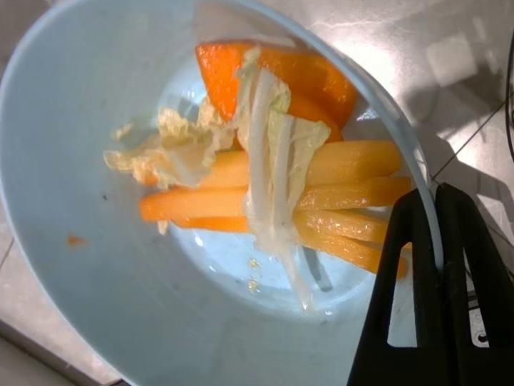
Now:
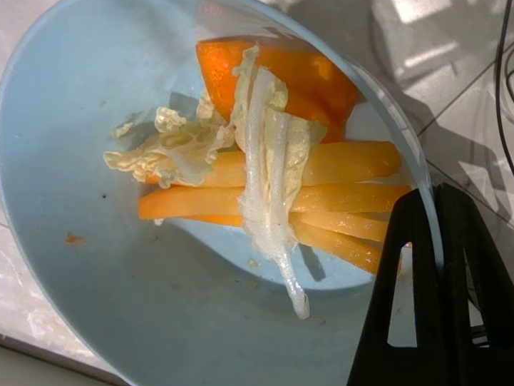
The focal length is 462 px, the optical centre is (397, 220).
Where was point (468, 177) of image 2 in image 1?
[487, 210]
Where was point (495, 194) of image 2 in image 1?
[512, 228]
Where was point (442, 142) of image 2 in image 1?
[460, 176]
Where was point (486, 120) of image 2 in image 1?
[498, 156]
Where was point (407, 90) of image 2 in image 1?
[432, 130]
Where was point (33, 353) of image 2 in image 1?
[88, 383]
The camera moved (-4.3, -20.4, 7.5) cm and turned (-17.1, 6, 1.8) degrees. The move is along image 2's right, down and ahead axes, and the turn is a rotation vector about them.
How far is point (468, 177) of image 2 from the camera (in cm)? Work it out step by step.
Same point in image 1: (487, 210)
Lens distortion: small
Without the rotation = (487, 210) rotated by (17.1, -6, -1.8) degrees = (438, 66)
Parallax in y = 66 - 177 = -111 px
Pixels from centre = 66 - 220 = -154 px
Depth = (focal length × move down - pixels from centre × move ahead) / parallax = (462 × (-20.4) - (-154) × 7.5) / (-111) = (-9424.8 - (-1155)) / (-111) = -8269.8 / (-111) = 74.5 cm
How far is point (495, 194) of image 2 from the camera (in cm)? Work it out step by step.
Same point in image 1: (512, 228)
Lens distortion: small
Without the rotation = (512, 228) rotated by (17.1, -6, -1.8) degrees = (463, 85)
Parallax in y = 85 - 194 = -109 px
Pixels from centre = 85 - 220 = -135 px
Depth = (focal length × move down - pixels from centre × move ahead) / parallax = (462 × (-20.4) - (-135) × 7.5) / (-109) = (-9424.8 - (-1012.5)) / (-109) = -8412.3 / (-109) = 77.2 cm
